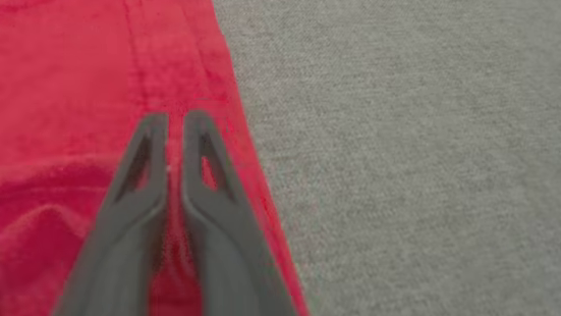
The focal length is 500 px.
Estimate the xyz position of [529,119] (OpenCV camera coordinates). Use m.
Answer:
(0.068, -0.011, 0.151)

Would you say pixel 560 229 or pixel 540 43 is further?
pixel 540 43

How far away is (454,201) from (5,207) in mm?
101

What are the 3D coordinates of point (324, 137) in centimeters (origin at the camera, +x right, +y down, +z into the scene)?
(1.1, -0.5, 12.9)

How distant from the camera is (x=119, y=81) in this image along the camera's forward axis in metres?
0.123

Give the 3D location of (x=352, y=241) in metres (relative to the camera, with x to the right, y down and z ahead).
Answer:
(0.015, 0.017, 0.114)

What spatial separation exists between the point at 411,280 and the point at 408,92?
0.056 metres

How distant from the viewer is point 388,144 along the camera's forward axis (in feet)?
0.437

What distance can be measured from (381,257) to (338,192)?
0.016 m

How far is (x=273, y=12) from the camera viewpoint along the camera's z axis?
158 millimetres

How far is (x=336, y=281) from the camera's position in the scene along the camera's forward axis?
108 mm

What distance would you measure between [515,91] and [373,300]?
0.086 metres

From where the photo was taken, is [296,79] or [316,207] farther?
[296,79]

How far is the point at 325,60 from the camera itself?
0.148 meters

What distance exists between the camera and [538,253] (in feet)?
0.406

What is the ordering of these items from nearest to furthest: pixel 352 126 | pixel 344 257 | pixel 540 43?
pixel 344 257
pixel 352 126
pixel 540 43

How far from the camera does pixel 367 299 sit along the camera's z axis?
0.353 ft

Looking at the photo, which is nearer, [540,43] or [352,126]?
[352,126]

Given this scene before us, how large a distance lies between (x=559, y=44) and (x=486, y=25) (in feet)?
0.079

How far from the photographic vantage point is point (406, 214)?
12.2 centimetres

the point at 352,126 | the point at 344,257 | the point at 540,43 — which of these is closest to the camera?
the point at 344,257

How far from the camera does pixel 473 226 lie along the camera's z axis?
0.124 metres

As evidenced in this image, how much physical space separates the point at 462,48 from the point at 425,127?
0.042m
